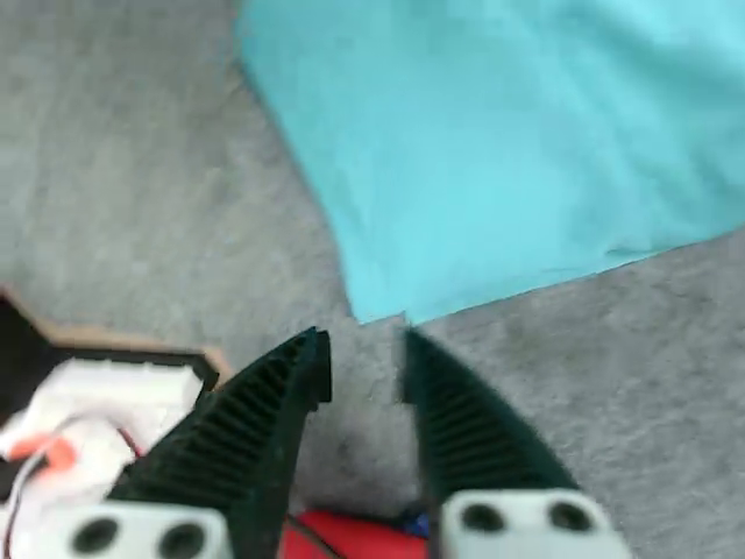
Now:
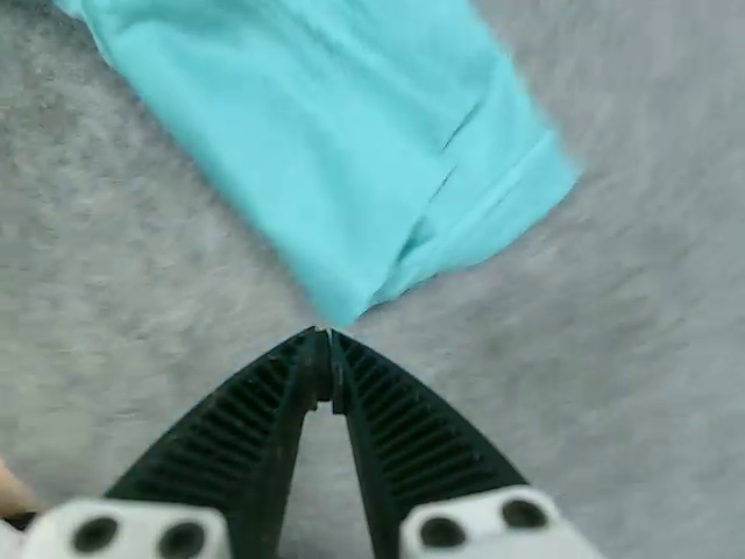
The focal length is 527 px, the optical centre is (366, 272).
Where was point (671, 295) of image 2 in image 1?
out of view
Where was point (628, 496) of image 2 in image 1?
out of view
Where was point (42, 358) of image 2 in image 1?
[307, 271]
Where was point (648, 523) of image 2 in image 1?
out of view
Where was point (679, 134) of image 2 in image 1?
out of view
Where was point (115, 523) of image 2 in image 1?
on the gripper
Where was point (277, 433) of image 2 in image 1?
on the gripper
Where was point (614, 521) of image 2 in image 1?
out of view
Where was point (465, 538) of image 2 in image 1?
on the gripper
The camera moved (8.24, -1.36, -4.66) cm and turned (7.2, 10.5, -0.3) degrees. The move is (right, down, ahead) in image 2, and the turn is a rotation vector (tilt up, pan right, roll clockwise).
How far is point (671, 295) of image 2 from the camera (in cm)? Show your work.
In image 1: out of view, so can't triangulate
Estimated depth ≈ 25.0 cm
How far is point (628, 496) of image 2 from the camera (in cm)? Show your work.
In image 1: out of view, so can't triangulate
Estimated depth ≈ 29.4 cm
